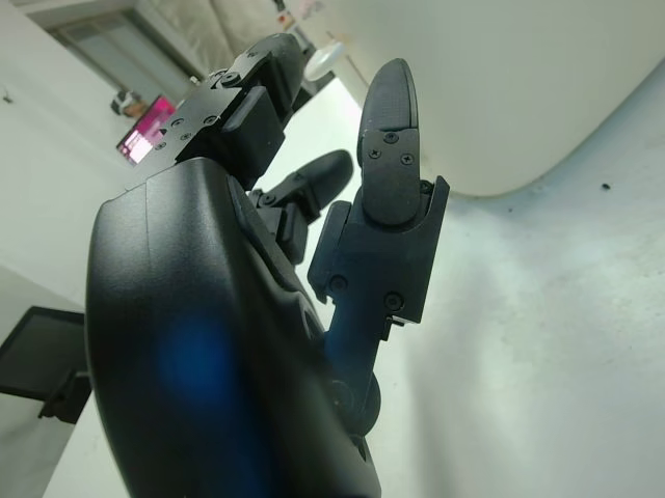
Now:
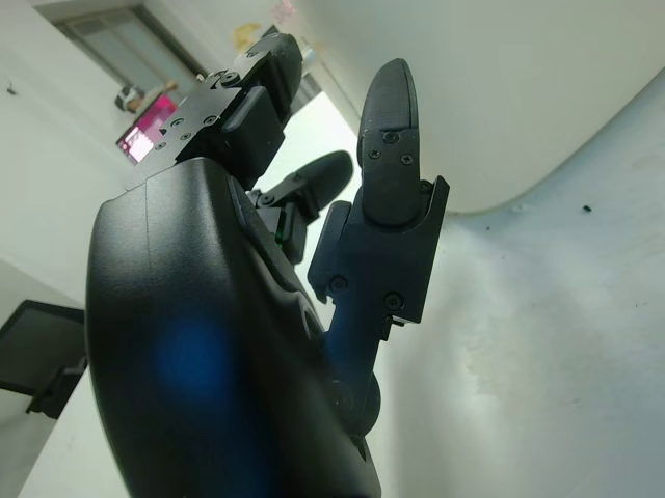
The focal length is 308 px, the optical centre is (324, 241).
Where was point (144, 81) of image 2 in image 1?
[140, 86]
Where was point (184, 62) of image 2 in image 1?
[179, 66]
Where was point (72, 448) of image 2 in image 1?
[95, 447]
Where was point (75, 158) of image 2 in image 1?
[74, 164]
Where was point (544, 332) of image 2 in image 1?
[574, 302]
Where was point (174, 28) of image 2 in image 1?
[167, 31]
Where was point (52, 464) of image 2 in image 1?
[75, 464]
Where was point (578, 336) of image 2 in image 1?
[606, 303]
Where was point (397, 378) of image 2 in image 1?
[430, 354]
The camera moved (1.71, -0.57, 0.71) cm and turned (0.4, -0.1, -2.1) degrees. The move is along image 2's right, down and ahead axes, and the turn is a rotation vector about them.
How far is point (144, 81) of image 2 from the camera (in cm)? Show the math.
Same point in image 1: (140, 86)
Lens distortion: small
Corrected for the turn = (140, 86) rotated by (-0.4, 0.1, 2.1) degrees = (147, 82)
Parallax in x = 147 - 144 = 3 px, too small to triangulate
Estimated depth ≈ 264.2 cm
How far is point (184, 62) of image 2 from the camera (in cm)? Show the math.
Same point in image 1: (179, 66)
Lens distortion: small
Corrected for the turn = (179, 66) rotated by (-0.4, 0.1, 2.1) degrees = (187, 64)
Parallax in x = 187 - 184 = 3 px, too small to triangulate
Estimated depth ≈ 307.2 cm
